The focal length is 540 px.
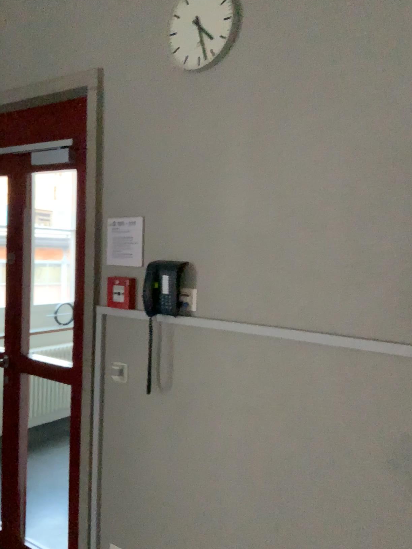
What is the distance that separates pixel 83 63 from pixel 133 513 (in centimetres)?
200

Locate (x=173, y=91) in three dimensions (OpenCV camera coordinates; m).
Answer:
(-0.13, -0.73, 2.13)

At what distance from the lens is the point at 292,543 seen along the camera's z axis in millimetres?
1868

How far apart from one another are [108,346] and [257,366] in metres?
0.76

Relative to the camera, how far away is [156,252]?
2212 mm

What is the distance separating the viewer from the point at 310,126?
1789 mm

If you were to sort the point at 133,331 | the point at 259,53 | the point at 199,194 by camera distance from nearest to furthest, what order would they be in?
the point at 259,53 → the point at 199,194 → the point at 133,331

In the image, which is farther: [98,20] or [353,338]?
[98,20]

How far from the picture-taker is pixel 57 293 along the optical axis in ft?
14.4

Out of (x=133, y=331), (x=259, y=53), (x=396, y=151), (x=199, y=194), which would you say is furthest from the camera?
(x=133, y=331)

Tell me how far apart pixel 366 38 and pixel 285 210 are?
0.58 meters

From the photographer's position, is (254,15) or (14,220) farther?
(14,220)

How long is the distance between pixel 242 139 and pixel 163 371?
3.18 ft

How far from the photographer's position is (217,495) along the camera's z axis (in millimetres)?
2056

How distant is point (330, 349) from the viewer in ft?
5.81

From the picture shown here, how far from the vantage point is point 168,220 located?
2165 millimetres

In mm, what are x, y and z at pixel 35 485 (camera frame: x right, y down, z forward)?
(-1184, 1459, 3731)

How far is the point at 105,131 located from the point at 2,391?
1.53 metres

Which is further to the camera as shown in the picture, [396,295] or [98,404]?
[98,404]

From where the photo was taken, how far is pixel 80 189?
2.43 meters

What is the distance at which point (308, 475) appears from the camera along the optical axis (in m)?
1.83

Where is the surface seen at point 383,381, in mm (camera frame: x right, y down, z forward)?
(542, 328, 1669)

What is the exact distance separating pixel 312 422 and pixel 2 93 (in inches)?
89.5
